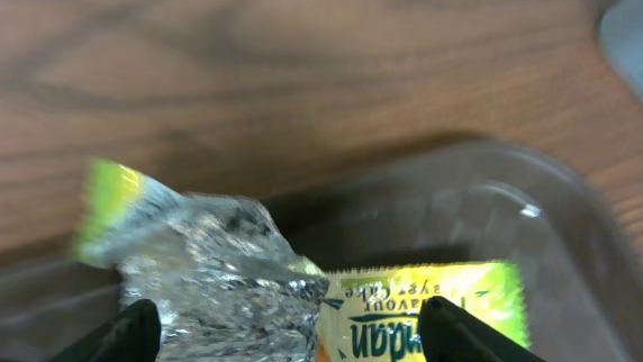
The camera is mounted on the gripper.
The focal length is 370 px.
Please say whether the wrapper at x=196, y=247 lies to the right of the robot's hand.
nope

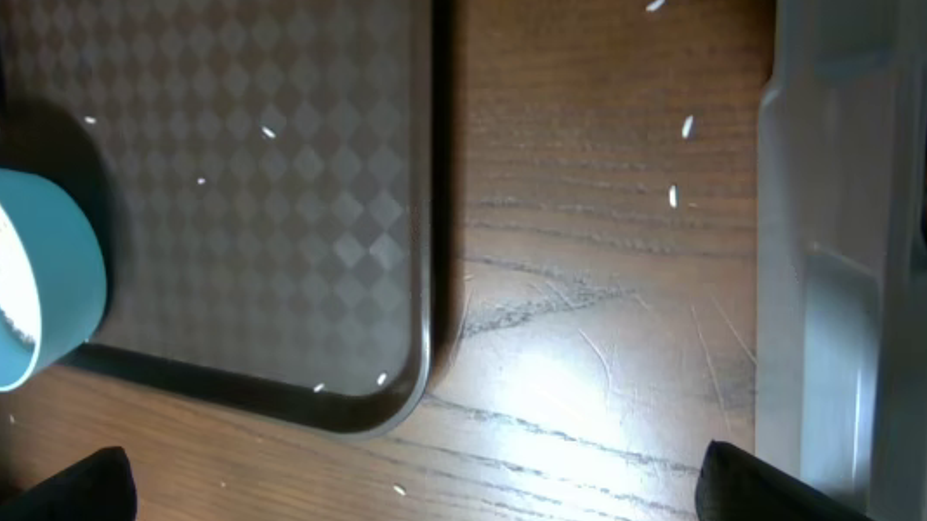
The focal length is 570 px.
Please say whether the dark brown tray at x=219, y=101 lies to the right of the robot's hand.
nope

